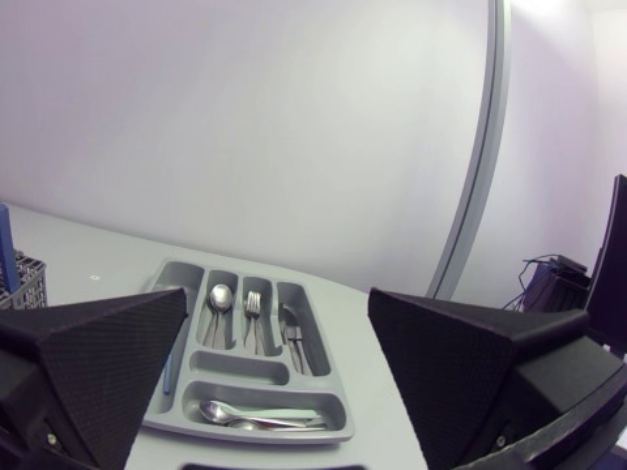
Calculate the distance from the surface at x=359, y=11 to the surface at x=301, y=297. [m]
Measured point to point, the surface at x=359, y=11 and the surface at x=301, y=297 are 0.776 meters apart.
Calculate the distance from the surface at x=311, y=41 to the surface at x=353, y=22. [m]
Measured point to point, the surface at x=311, y=41 and the surface at x=353, y=22 are 0.143 meters apart.
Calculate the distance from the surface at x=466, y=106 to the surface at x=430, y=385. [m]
Measured point to point, the surface at x=466, y=106 and the surface at x=430, y=385 are 1.016 meters apart.
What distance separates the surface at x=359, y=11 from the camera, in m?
By my estimate, the surface at x=359, y=11 is 0.662 meters from the camera.
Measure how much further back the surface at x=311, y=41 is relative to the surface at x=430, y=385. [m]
The depth of the surface at x=311, y=41 exceeds that of the surface at x=430, y=385 by 0.592 meters.
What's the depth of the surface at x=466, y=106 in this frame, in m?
The camera is separated from the surface at x=466, y=106 by 0.834 meters.
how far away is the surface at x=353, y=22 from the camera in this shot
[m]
The scene depth at the surface at x=353, y=22 is 0.671 meters.
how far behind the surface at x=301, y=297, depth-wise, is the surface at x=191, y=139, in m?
In this image, the surface at x=191, y=139 is behind the surface at x=301, y=297 by roughly 0.103 meters.
